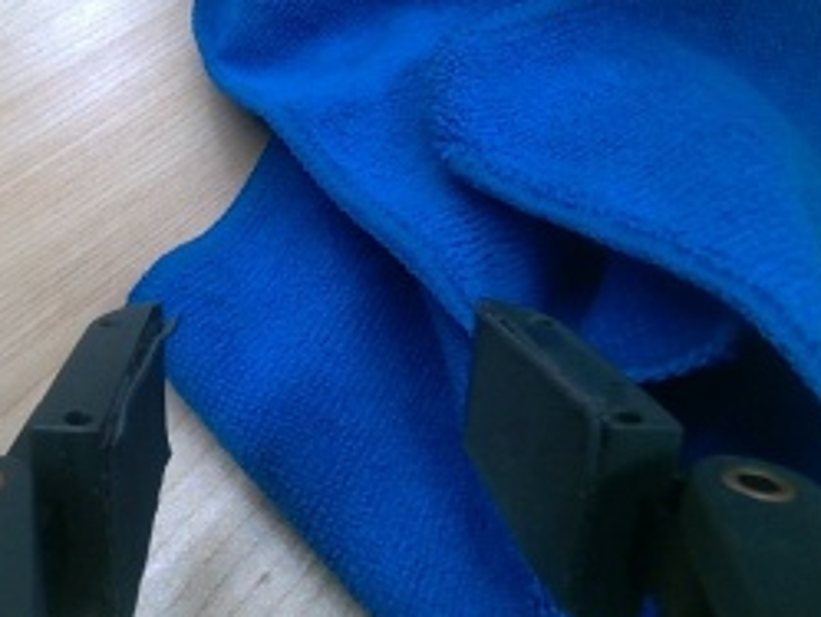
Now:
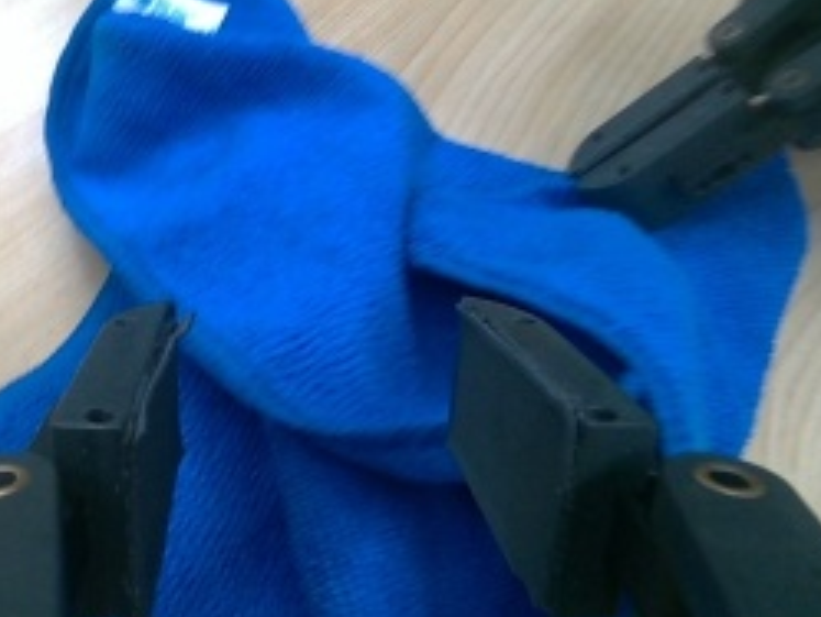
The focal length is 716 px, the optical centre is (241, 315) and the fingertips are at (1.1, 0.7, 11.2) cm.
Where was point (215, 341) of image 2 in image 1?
[385, 216]
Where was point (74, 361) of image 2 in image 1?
[235, 234]
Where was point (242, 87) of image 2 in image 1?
out of view
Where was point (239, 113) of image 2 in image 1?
[397, 7]
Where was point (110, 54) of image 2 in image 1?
out of view
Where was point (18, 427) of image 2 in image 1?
[191, 285]
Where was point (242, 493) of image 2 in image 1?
[399, 364]
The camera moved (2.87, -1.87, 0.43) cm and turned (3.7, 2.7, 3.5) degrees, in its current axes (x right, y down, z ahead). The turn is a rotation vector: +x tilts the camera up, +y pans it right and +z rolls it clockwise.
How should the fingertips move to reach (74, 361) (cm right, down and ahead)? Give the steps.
Match in image 1: (235, 234)
Lens distortion: small
With the camera's turn undone = (235, 234) rotated by (-3.7, -2.7, -3.5) degrees = (198, 282)
Disparity in x = 198 − 74 = 124 px
Pixels from centre = 198 − 241 = -43 px
Depth = (focal length × move right − pixels from centre × move ahead) ÷ disparity = (716 × 2.87 − (-43) × 0.43) ÷ 124 = (2054.92 − (-18.49)) ÷ 124 = 2073.41 ÷ 124 = 16.7 cm
Right of the camera = (x − centre x) × depth ÷ focal length = (74 − 241) × 16.7 ÷ 716 = -3.9 cm
Down from the camera = (y − centre y) × depth ÷ focal length = (361 − 315) × 16.7 ÷ 716 = 1.1 cm
Offset = (right, down, depth) − fingertips = (-3.9, 1.1, 16.7) − (1.1, 0.7, 11.2) = (-5.0, 0.4, 5.5) cm
Between the fingers? no
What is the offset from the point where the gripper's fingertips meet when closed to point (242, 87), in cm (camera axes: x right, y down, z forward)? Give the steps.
Match in image 1: out of view, so can't triangulate
Depth ≈ 18.6 cm
Right of the camera = (x − centre x) × depth ÷ focal length = (242 − 241) × 18.6 ÷ 716 = 0.0 cm
Down from the camera = (y − centre y) × depth ÷ focal length = (87 − 315) × 18.6 ÷ 716 = -5.9 cm
Offset = (right, down, depth) − fingertips = (0.0, -5.9, 18.6) − (1.1, 0.7, 11.2) = (-1.1, -6.6, 7.4) cm
Between the fingers? no
